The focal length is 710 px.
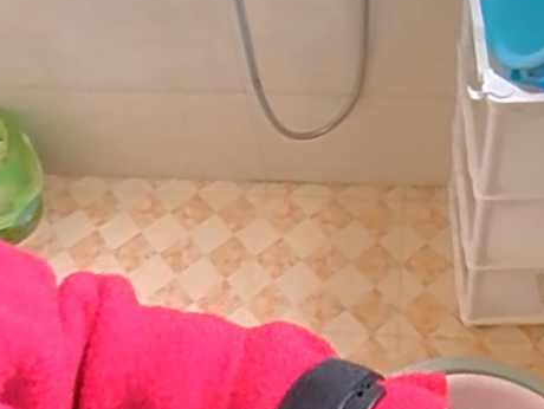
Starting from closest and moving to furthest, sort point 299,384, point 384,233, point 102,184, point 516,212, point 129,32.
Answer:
1. point 299,384
2. point 516,212
3. point 129,32
4. point 384,233
5. point 102,184

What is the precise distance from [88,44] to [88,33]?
0.99 inches

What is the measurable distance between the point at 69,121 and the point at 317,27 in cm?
62.6

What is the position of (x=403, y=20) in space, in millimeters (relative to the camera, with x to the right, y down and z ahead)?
(219, -306, 1151)

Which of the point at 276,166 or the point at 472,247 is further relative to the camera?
the point at 276,166

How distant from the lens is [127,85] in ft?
4.58

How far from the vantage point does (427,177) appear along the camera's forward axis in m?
1.50

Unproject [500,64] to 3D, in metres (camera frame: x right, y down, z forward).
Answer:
(0.278, -0.169, 0.835)

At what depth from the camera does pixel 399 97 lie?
50.46 inches

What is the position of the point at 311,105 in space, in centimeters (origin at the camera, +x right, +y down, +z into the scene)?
(7.5, -18.6, 133.0)

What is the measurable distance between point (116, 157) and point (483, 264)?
864 mm

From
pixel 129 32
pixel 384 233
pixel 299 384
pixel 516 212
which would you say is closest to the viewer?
pixel 299 384

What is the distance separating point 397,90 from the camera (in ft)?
4.15

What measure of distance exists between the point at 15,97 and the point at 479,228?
97.5 centimetres

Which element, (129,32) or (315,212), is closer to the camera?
(129,32)

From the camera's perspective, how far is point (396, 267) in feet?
4.64

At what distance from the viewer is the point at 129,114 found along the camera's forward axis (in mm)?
1467

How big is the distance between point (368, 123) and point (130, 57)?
467 mm

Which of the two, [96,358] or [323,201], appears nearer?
[96,358]

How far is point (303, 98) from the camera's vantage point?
132.3 cm

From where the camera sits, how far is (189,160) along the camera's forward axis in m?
1.57

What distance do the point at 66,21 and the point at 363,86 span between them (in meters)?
0.55

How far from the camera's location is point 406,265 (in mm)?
1412
